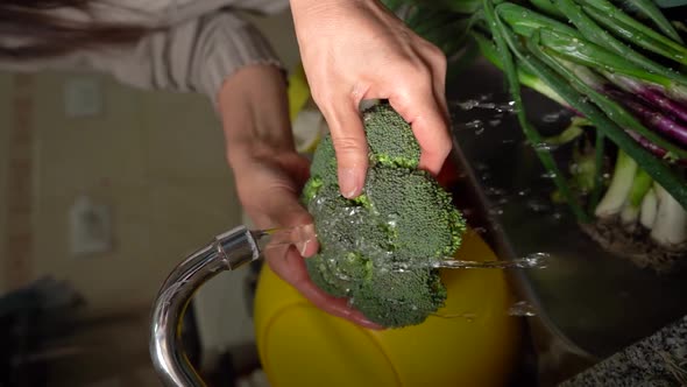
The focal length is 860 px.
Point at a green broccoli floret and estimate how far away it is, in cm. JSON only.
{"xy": [382, 227], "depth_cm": 59.0}
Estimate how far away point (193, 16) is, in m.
0.811
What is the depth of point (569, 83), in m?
0.661
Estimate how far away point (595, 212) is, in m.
0.728
